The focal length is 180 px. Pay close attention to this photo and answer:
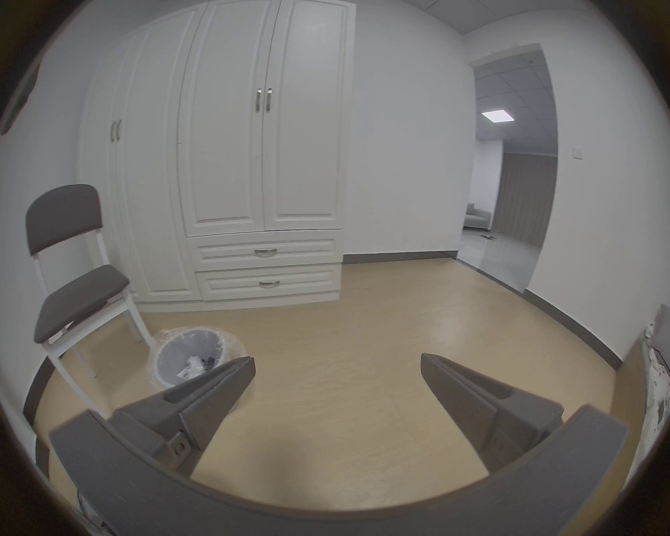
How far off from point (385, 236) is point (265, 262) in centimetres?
114.6

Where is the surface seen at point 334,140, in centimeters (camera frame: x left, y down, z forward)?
(0.5, -58.7, 72.7)

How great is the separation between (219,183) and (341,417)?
3.384 feet

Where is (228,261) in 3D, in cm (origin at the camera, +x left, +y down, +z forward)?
(53.5, -3.3, 82.4)

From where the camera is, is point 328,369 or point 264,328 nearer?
point 328,369

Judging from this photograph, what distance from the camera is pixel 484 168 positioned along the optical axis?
3.811m

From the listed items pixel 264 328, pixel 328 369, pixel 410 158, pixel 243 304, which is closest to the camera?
pixel 328 369

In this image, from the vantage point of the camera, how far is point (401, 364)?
27.13 inches

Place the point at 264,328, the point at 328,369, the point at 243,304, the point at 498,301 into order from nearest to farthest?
the point at 328,369 → the point at 264,328 → the point at 243,304 → the point at 498,301

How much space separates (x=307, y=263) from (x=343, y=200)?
1.214 ft

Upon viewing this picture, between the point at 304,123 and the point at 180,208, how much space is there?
2.256ft

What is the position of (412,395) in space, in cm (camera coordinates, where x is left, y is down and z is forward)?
(-28.5, 47.2, 55.5)

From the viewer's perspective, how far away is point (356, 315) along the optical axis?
0.992 m

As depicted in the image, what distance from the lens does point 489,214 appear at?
4.193m

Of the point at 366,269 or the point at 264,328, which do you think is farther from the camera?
the point at 366,269

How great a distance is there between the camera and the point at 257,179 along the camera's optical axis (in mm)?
719

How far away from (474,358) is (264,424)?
923 mm

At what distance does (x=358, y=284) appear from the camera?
1.315m

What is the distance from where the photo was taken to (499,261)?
82.19 inches

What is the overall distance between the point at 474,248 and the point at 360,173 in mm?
2569

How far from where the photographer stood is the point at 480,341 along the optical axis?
775 mm

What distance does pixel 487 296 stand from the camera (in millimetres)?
1189

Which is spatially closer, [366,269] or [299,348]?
[299,348]
